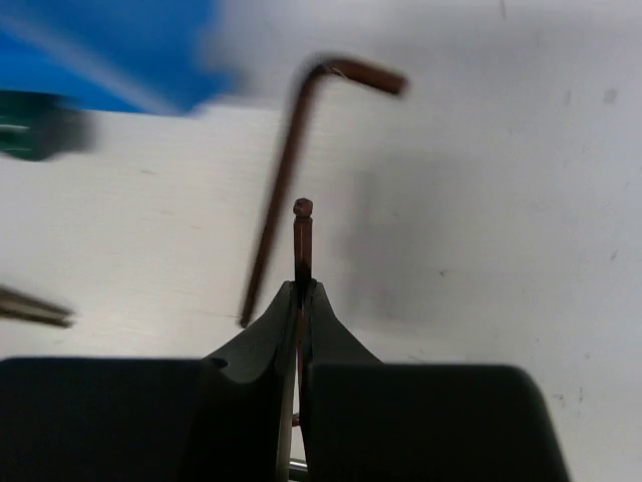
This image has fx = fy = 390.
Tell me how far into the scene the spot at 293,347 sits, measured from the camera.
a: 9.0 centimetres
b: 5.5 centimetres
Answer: a
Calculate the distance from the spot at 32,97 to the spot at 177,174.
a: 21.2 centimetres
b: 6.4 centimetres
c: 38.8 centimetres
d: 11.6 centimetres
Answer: b
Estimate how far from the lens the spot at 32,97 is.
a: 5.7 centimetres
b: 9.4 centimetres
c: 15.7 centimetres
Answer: c
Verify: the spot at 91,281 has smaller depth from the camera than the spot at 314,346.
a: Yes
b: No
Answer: b
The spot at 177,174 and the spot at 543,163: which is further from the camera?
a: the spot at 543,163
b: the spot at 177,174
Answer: b
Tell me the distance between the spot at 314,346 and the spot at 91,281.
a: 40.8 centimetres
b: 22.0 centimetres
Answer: b
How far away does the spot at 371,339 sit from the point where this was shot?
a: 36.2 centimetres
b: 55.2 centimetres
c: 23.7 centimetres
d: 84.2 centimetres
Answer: c
